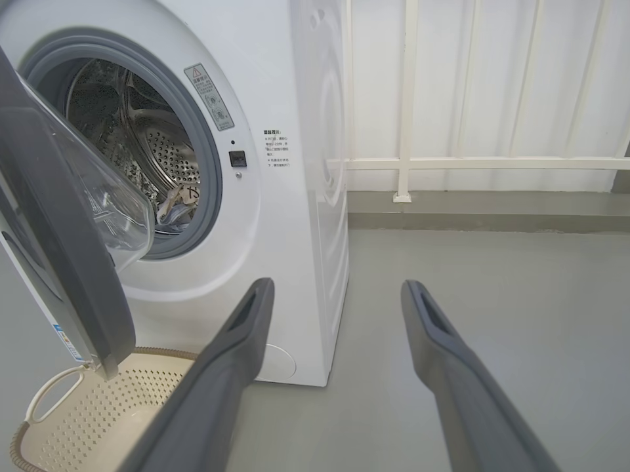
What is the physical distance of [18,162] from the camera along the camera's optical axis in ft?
0.682

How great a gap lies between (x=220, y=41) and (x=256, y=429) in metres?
0.572

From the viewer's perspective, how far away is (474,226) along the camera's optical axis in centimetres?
105.6

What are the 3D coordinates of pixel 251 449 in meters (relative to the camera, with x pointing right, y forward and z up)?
(-0.100, 0.508, -0.340)

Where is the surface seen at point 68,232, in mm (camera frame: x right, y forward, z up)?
(-178, 235, 3)

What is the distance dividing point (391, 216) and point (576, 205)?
0.624m

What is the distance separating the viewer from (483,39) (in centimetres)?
94.3

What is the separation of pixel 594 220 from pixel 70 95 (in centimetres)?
136.3

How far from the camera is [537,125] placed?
1.018 metres

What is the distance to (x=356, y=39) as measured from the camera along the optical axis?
985mm

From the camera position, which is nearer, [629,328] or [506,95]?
[629,328]

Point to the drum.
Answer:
[165,154]

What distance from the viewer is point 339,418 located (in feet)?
1.763

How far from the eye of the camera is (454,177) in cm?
115.6

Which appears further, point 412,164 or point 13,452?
point 412,164

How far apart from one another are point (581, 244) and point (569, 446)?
724mm

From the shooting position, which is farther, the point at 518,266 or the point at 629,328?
the point at 518,266

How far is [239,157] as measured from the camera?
0.430 m
